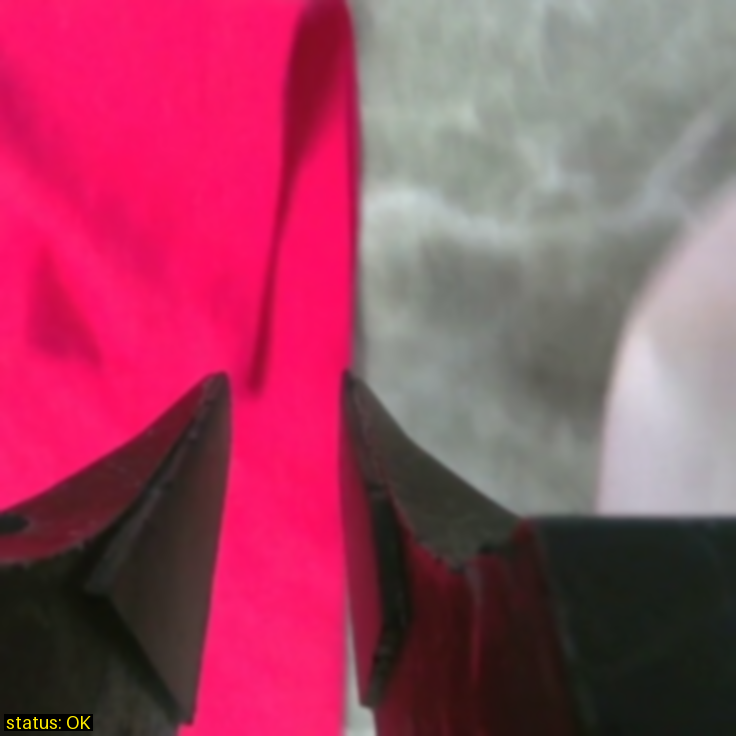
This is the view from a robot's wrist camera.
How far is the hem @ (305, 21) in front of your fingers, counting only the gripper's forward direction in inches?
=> 3.5 inches.
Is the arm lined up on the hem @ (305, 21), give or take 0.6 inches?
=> No.
